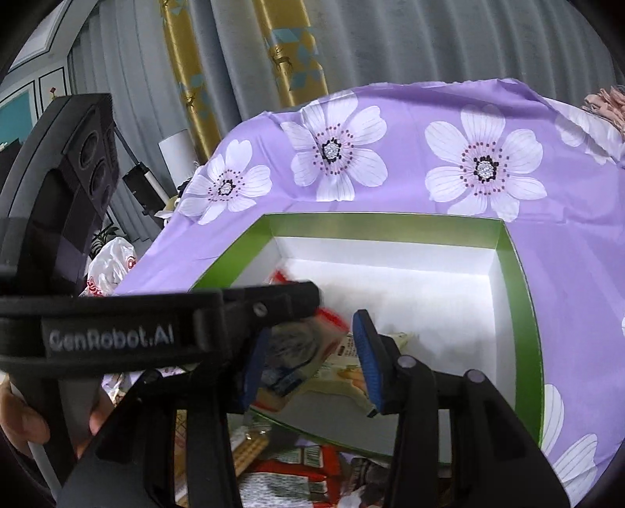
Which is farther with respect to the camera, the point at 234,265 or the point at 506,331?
the point at 234,265

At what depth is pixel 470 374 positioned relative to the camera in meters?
0.06

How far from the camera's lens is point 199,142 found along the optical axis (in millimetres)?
1004

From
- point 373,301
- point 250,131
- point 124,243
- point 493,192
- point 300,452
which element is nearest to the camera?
point 300,452

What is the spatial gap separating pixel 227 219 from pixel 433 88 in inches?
18.44

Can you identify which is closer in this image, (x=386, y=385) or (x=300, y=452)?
(x=386, y=385)

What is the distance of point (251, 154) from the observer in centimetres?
52.4

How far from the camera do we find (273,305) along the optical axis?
0.09m

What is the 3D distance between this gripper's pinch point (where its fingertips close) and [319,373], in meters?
0.05

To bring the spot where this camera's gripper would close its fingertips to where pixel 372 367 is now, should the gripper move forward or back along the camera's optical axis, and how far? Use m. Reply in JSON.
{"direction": "back", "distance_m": 0.051}

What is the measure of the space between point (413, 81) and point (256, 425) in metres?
0.93

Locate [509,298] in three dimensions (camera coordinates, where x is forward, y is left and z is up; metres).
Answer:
(0.138, -0.152, -0.033)

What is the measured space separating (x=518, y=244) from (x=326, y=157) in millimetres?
375

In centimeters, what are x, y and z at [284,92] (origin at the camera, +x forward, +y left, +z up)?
(76.7, 11.6, 62.9)

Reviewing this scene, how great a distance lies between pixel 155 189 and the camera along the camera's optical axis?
1077 millimetres

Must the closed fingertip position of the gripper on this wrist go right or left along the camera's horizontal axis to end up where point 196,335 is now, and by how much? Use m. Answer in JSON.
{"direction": "left", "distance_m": 0.027}

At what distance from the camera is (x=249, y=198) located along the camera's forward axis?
54.3cm

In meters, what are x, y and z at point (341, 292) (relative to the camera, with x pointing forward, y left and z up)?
(0.250, -0.029, -0.039)

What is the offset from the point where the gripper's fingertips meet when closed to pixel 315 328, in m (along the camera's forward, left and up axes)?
(0.019, 0.001, -0.010)

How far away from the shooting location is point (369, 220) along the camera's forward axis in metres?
0.23

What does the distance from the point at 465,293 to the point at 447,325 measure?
0.04 meters

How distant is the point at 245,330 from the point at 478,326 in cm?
19.7

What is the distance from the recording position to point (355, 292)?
0.806 feet

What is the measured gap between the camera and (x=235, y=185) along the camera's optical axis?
0.56 metres

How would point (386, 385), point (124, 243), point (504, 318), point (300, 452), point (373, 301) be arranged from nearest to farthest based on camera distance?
point (386, 385)
point (300, 452)
point (504, 318)
point (373, 301)
point (124, 243)

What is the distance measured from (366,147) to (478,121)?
0.22 metres

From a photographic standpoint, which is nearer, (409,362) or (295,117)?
(409,362)
